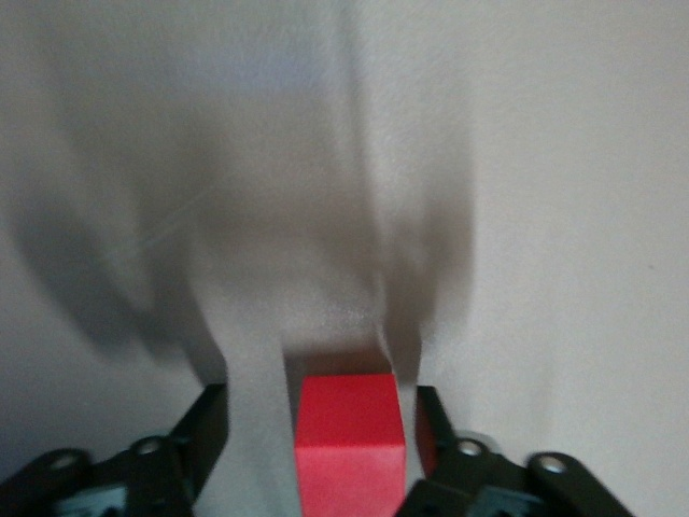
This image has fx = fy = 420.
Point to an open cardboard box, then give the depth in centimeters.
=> There isn't an open cardboard box in this view.
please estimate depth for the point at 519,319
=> The point at 519,319 appears at a camera distance of 16.2 cm.
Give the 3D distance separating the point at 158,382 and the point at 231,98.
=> The straight-line distance between the point at 158,382 and the point at 231,98 is 11.3 cm.
